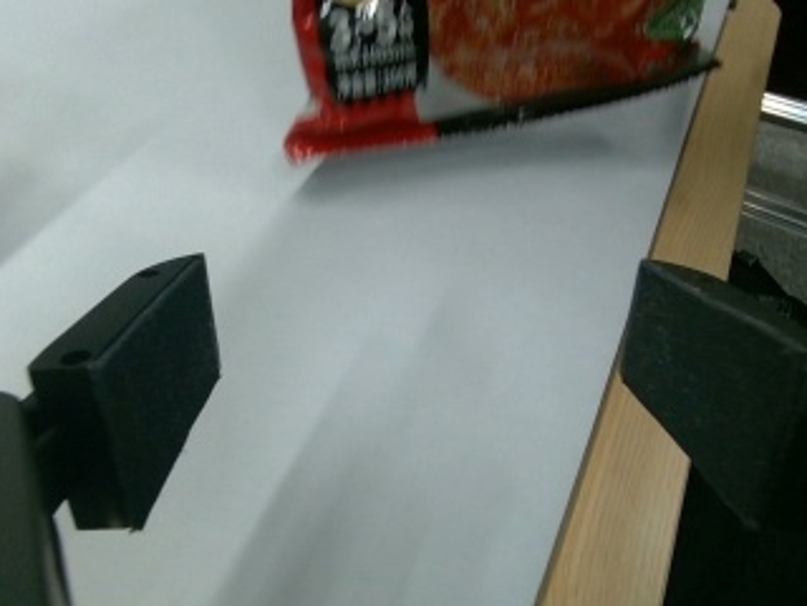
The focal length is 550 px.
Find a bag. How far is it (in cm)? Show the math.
Pixel: (480, 64)
Endpoints: (308, 80), (677, 80)
Apparent size = 677 - 308 = 369 px
Real size: about 13.5 cm
Distance from the camera = focal length * real size / apparent size = 550 * 13.5 / 369 = 20.1 cm
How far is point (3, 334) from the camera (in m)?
0.159
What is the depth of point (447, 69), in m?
0.187
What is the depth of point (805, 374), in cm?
6.8
